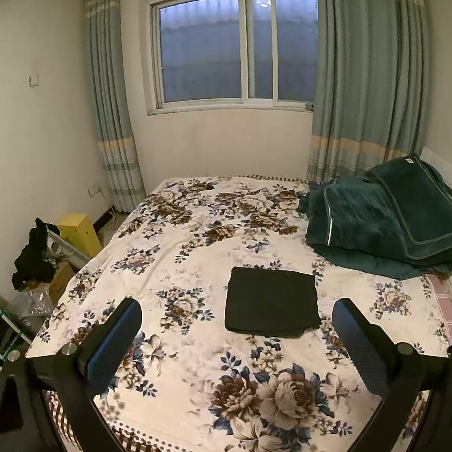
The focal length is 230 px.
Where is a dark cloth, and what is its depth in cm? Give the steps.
Location: (266, 303)
Opposite edges: (226, 299), (317, 306)
Size in the image = √((317 − 226)² + (306 − 299)²) = 91 px
True size ≈ 29.5 cm
Distance = focal length × true size ÷ size in the image = 230 × 29.5 ÷ 91 = 74.6 cm
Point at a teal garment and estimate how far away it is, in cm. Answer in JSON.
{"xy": [357, 226], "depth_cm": 85.7}
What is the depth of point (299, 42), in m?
1.146
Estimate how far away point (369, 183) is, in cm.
102.2
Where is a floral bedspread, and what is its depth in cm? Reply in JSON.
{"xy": [199, 391], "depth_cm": 53.2}
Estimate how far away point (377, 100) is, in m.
1.111
